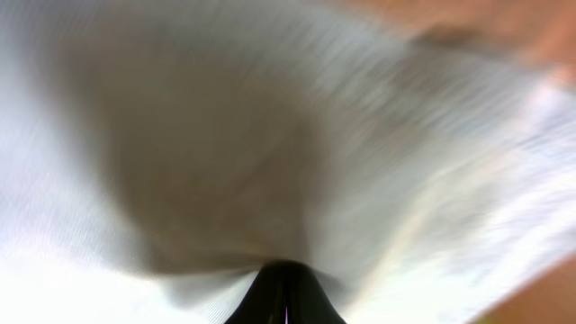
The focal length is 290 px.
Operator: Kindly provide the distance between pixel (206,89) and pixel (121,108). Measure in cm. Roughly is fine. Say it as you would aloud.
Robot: two centimetres
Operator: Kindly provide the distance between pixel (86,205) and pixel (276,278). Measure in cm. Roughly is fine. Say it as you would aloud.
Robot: five centimetres
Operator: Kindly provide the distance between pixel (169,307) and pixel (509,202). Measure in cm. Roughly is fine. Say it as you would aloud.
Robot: twelve centimetres
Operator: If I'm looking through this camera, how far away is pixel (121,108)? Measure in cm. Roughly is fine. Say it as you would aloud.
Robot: six centimetres
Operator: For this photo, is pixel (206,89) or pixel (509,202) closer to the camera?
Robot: pixel (206,89)
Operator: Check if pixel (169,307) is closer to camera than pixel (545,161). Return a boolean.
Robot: false
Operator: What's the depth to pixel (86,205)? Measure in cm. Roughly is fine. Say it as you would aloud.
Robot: eight centimetres
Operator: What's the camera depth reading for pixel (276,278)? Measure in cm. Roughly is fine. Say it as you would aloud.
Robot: seven centimetres
